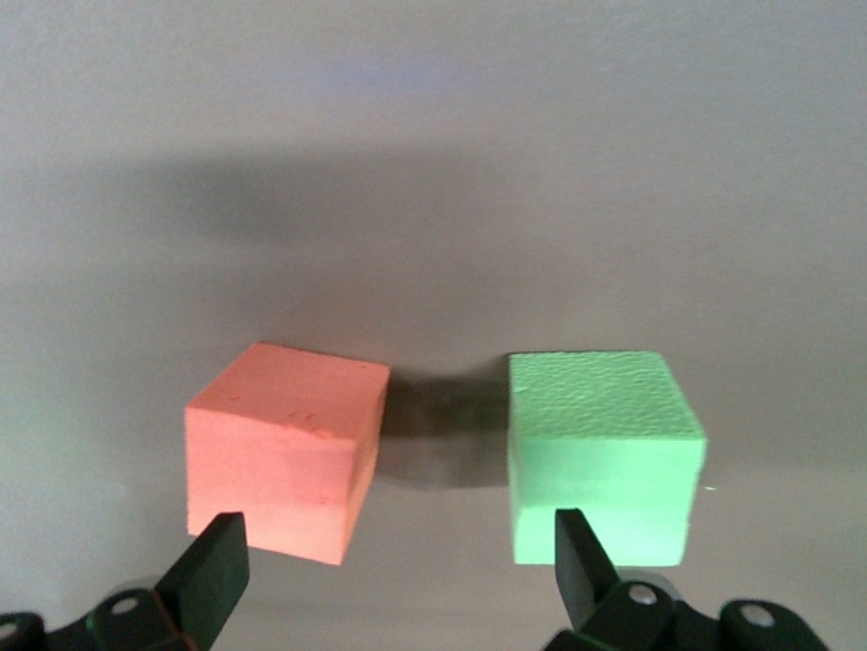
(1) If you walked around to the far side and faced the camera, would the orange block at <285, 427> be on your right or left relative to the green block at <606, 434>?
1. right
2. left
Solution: 1. right
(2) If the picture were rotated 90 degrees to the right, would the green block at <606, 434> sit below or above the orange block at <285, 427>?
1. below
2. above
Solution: 1. below
